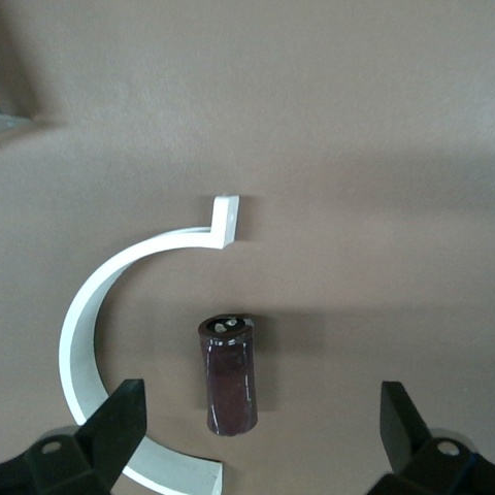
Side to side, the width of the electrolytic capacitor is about 2.6 centimetres.
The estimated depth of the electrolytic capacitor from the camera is 21.2 centimetres.
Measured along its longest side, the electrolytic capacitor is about 6.6 centimetres.
